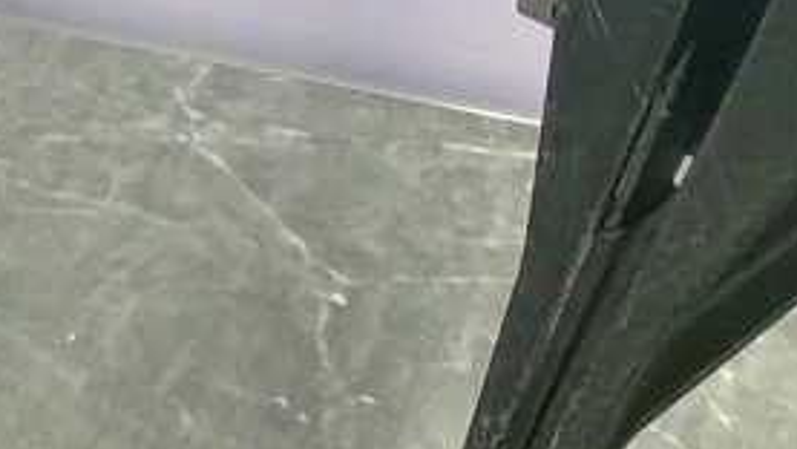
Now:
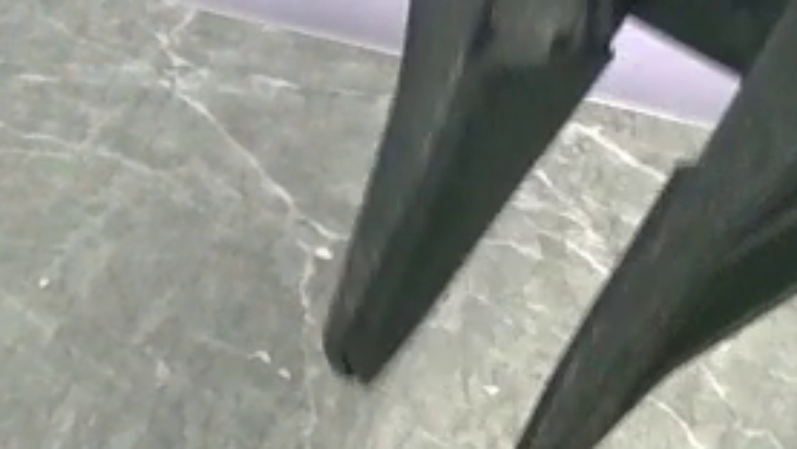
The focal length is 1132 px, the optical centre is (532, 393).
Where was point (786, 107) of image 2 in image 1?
moved
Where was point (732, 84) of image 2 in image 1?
hidden
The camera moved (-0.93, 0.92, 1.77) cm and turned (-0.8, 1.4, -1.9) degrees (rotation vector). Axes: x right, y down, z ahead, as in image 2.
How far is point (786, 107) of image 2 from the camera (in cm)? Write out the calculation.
In image 1: it moved, so can't triangulate
Depth by eye: about 12.3 cm
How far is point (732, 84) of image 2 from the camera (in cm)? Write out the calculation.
In image 1: hidden, so can't triangulate
Depth by eye: about 71.9 cm
